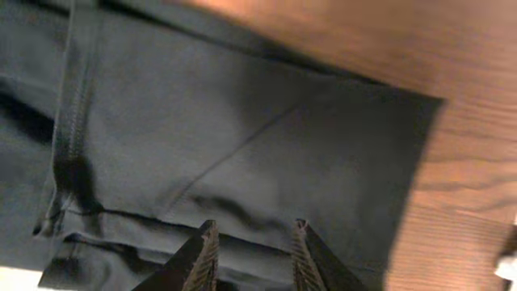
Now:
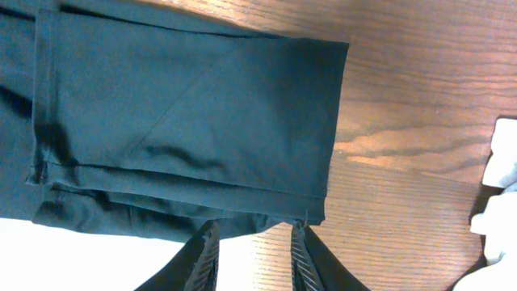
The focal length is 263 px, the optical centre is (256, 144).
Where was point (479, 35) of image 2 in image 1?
out of view
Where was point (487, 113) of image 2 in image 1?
out of view
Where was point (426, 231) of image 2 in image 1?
[448, 272]
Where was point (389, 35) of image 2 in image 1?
[448, 49]
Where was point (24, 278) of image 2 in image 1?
out of view
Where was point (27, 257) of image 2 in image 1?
out of view
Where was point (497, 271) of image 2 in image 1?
out of view
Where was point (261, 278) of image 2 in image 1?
out of view
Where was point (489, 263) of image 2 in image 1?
out of view
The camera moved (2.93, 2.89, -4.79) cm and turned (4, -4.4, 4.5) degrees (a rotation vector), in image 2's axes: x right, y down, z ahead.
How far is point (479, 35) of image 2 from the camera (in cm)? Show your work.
Same point in image 1: out of view, so can't triangulate
Estimated depth ≈ 23.5 cm
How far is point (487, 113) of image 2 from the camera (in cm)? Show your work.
Same point in image 1: out of view, so can't triangulate
Estimated depth ≈ 24.7 cm
